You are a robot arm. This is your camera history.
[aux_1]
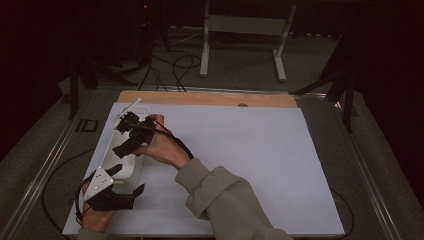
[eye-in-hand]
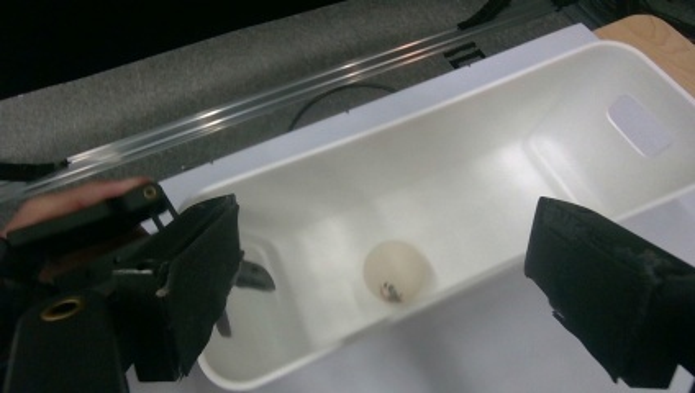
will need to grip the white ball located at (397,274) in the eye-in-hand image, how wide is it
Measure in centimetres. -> Around 4.5 cm
